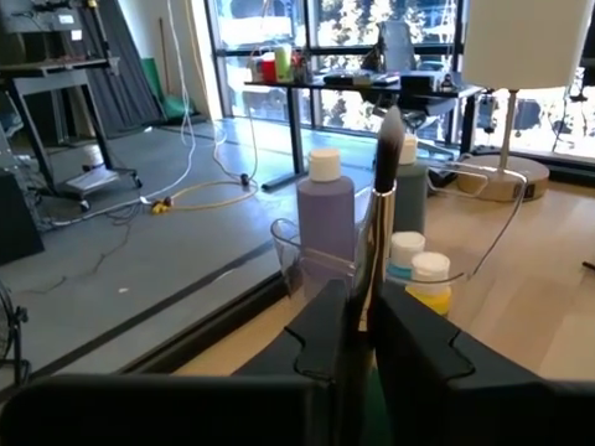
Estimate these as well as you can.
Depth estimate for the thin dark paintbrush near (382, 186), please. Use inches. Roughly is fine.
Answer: 3
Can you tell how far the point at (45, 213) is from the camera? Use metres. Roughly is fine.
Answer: 2.83
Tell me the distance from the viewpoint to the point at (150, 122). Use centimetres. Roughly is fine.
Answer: 485
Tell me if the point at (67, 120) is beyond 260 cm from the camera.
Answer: yes
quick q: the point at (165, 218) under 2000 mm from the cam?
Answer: no
